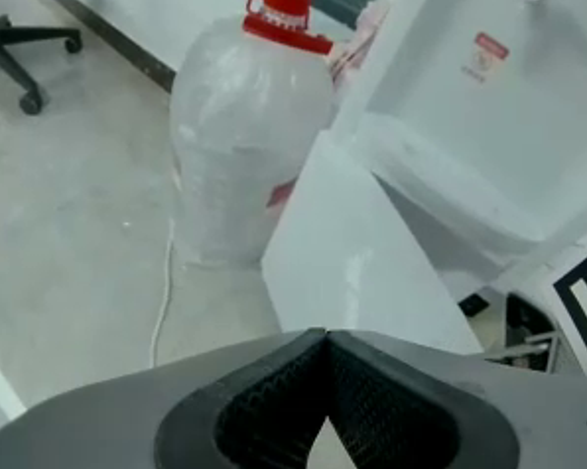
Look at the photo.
The spot at (524, 351) sits 0.156 m from the camera.
The spot at (454, 426) sits 0.052 m from the camera.
The spot at (109, 217) sits 0.606 m from the camera.
The spot at (184, 67) sits 0.372 m from the camera.
The spot at (438, 200) sits 0.279 m from the camera.
The spot at (182, 10) sits 0.680 m from the camera.
The range from the camera to the spot at (509, 10) is 0.174 m.
